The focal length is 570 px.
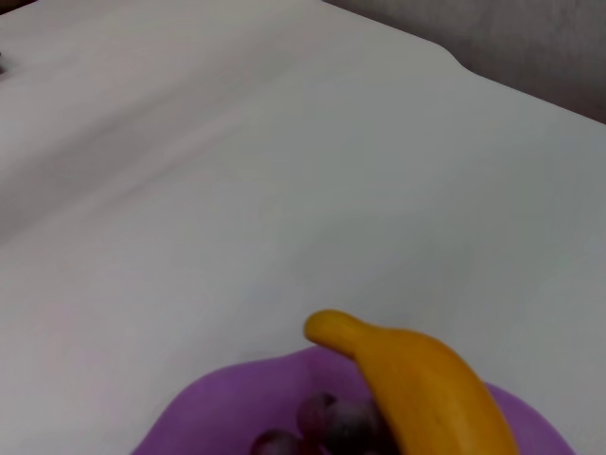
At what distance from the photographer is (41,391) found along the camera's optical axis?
0.968 ft

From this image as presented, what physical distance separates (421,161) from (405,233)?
7.4 cm

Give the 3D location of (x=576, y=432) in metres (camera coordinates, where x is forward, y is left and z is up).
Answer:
(0.280, -0.129, -0.099)

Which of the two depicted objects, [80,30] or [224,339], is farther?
[80,30]

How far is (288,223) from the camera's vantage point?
375 millimetres

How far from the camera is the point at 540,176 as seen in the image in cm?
40.5

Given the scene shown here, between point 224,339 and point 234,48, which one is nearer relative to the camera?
point 224,339

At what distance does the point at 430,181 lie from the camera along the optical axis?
40.1 cm

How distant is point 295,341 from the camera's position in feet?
1.029

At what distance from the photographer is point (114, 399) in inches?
11.48

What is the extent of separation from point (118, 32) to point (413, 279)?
38.6cm

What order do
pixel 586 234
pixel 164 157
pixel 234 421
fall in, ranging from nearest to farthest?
pixel 234 421 < pixel 586 234 < pixel 164 157

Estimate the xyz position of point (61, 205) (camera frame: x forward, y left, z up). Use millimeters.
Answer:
(388, 166, 16)

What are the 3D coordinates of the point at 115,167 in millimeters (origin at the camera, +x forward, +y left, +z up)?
(415, 139, 44)

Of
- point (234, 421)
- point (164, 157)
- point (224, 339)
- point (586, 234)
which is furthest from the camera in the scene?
point (164, 157)

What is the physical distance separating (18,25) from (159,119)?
0.739 feet

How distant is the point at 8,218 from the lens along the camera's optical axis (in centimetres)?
37.9

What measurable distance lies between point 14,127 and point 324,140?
23.9cm

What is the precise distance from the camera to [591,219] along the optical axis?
37.6cm

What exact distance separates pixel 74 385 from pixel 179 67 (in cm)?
30.5

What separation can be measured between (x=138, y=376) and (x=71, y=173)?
0.178m

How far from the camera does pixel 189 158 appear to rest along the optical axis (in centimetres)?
42.1

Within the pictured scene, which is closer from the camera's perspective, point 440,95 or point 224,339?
point 224,339
